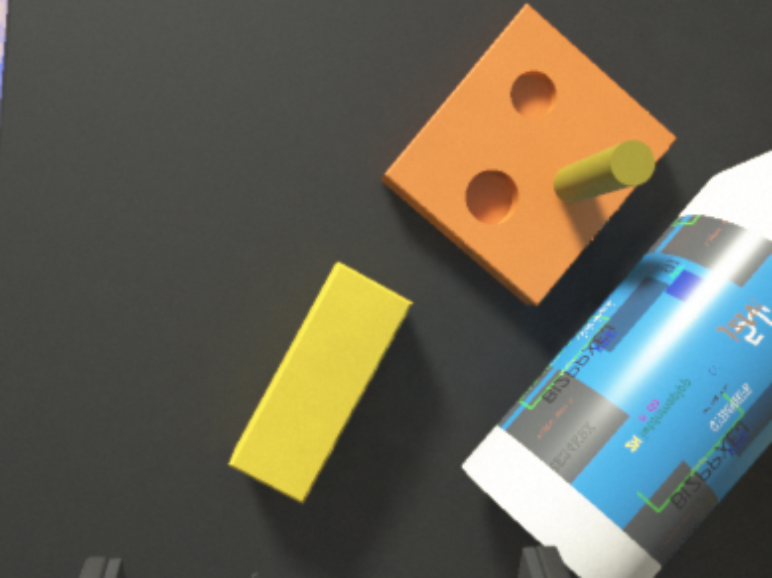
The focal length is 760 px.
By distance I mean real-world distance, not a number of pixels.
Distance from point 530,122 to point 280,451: 11.9 centimetres
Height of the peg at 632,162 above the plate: 4.1 centimetres
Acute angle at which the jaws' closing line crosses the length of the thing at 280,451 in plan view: 60 deg
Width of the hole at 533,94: 1.4 centimetres
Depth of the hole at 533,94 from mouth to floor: 0.5 centimetres
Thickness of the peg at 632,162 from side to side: 1.1 centimetres
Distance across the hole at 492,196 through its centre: 1.6 centimetres
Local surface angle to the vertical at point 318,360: 90 deg
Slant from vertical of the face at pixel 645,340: 41 deg
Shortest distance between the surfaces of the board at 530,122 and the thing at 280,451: 2.4 centimetres
